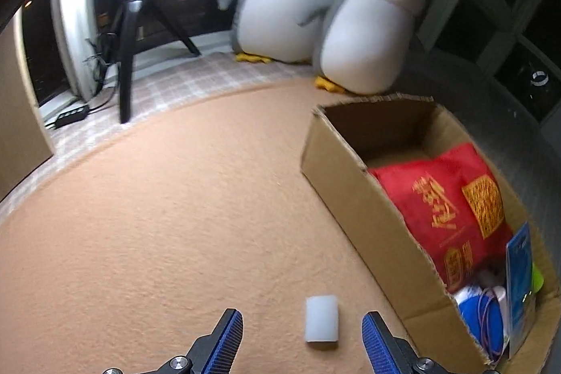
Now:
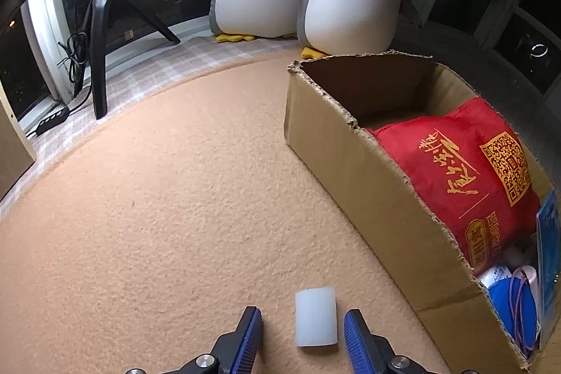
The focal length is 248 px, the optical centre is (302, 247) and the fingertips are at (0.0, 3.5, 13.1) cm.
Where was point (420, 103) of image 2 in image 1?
[419, 137]
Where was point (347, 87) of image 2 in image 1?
[358, 127]
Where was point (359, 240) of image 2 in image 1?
[358, 259]
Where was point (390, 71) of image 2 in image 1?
[395, 113]
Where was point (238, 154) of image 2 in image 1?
[259, 177]
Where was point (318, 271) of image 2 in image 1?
[324, 282]
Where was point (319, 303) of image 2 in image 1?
[325, 308]
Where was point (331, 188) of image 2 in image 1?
[337, 215]
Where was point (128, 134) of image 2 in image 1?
[154, 143]
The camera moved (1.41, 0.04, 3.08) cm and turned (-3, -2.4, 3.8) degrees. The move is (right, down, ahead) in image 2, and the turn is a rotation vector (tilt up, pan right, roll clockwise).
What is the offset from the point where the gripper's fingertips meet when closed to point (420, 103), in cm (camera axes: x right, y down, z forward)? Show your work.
Match in image 1: (419, 137)
Lens distortion: too large to triangulate
Depth ≈ 19.9 cm
Right of the camera ≈ 12.0 cm
Down from the camera ≈ -14.6 cm
From the fingertips = (right, down, depth) − fingertips = (12.0, -14.6, 19.9) − (0.0, 3.5, 13.1) = (12.0, -18.1, 6.8) cm
Between the fingers? no
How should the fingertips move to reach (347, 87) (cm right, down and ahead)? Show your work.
Match in image 1: (358, 127)
Lens distortion: too large to triangulate
Depth ≈ 14.6 cm
Right of the camera ≈ 3.2 cm
Down from the camera ≈ -11.3 cm
From the fingertips = (right, down, depth) − fingertips = (3.2, -11.3, 14.6) − (0.0, 3.5, 13.1) = (3.2, -14.8, 1.5) cm
Between the fingers? no
